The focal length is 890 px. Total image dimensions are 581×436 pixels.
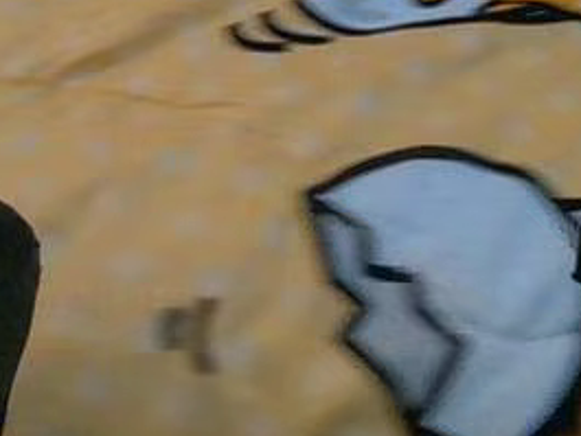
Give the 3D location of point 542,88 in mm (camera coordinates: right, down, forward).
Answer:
(93, -48, 331)

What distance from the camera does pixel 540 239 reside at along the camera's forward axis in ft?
0.940

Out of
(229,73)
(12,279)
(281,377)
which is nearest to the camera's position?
(12,279)

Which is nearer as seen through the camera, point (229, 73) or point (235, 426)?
point (235, 426)

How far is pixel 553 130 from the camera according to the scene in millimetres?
316

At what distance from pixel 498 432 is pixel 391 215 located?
0.074m

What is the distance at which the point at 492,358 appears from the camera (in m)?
0.270

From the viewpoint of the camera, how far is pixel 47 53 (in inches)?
13.49

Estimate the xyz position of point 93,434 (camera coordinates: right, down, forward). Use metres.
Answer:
(-0.064, 0.070, 0.287)

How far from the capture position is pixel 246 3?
367 millimetres

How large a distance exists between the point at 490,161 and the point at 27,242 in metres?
0.226

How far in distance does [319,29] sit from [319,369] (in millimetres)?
145

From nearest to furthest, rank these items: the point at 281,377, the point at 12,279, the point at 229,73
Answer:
the point at 12,279, the point at 281,377, the point at 229,73

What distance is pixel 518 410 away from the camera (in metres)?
0.265

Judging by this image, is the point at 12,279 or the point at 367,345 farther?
the point at 367,345

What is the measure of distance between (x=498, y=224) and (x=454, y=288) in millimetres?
27

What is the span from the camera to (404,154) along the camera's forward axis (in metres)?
0.307

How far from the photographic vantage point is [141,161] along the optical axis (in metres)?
0.306

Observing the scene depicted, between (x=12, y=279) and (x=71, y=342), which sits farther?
(x=71, y=342)

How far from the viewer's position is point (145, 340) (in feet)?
0.929

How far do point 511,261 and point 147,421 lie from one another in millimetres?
126

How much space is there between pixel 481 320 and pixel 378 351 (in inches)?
1.29

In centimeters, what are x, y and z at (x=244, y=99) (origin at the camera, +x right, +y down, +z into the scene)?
(-1.8, -4.3, 32.4)
